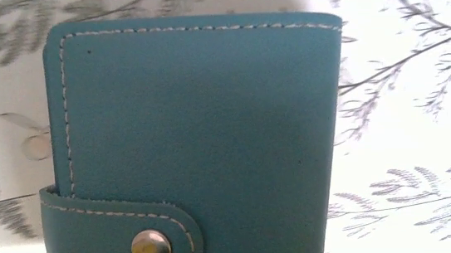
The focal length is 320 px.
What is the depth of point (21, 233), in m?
0.110
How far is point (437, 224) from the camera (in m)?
0.118
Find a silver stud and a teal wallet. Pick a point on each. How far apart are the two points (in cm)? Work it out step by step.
Silver stud: at (150, 245), depth ≈ 7.8 cm
Teal wallet: at (183, 210), depth ≈ 7.8 cm
Offset in the image plane ≈ 1.2 cm
Depth offset = 7.8 - 7.8 = 0.0 cm
Straight-line distance = √(offset in the image plane² + depth offset²) = √(1.2² + 0.0²) = 1.2 cm
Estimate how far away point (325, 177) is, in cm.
7.5
